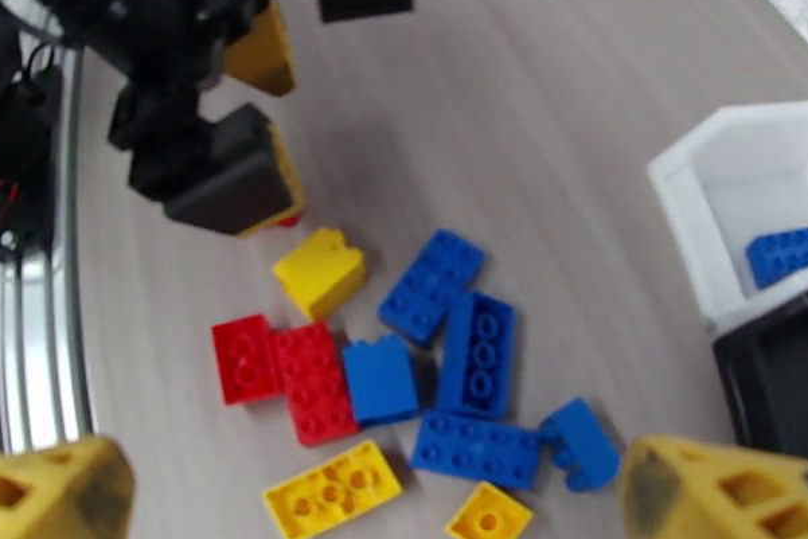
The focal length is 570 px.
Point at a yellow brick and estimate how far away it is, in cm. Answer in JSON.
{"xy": [321, 270], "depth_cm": 30.3}
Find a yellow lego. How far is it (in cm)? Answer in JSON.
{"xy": [355, 481], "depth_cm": 26.0}
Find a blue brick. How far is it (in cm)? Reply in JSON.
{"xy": [460, 446], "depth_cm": 26.1}
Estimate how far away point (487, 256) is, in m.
0.336
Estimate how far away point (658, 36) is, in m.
0.433
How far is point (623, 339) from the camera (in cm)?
30.2
